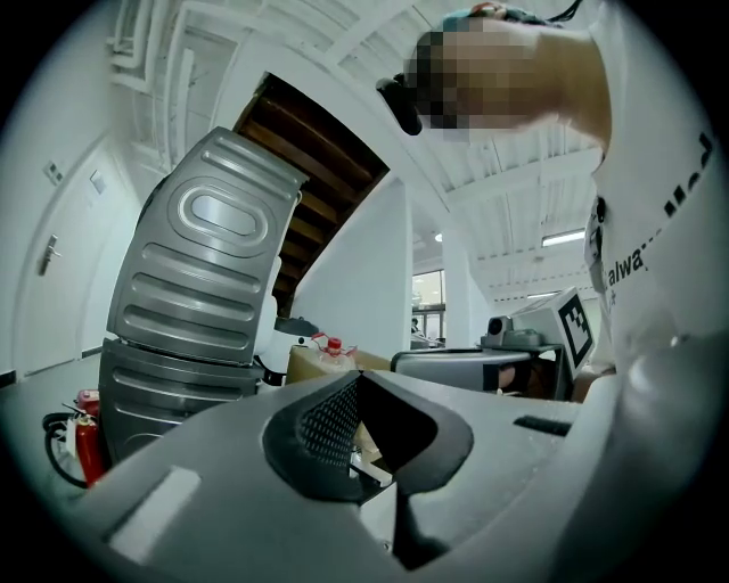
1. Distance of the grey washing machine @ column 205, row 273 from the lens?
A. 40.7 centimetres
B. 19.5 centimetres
A
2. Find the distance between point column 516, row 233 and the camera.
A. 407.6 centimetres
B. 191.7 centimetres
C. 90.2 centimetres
B
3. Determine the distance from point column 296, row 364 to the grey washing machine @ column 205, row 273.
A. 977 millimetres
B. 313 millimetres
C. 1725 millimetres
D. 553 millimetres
D
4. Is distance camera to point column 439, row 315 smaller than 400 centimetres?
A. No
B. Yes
A
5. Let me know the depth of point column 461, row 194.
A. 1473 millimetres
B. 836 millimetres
A
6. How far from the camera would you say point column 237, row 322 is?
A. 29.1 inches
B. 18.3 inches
B
